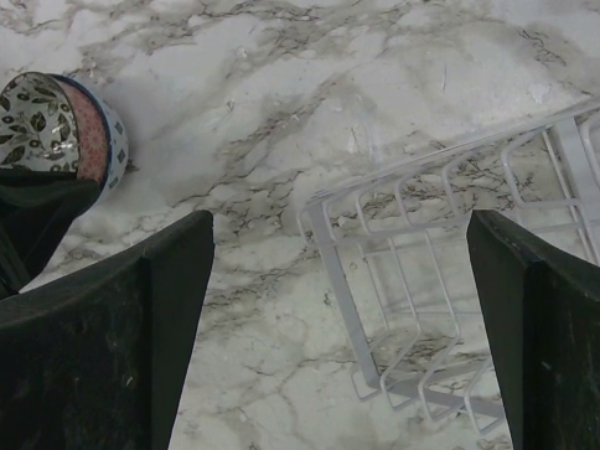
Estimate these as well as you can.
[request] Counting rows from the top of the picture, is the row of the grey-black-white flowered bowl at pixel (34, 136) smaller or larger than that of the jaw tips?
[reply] Smaller.
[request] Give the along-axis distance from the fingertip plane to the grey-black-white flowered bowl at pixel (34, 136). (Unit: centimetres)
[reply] About 19.1 centimetres.
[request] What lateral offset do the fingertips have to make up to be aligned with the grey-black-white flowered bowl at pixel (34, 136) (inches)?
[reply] Left: 10.3 inches.
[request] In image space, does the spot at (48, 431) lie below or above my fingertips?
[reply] Below.
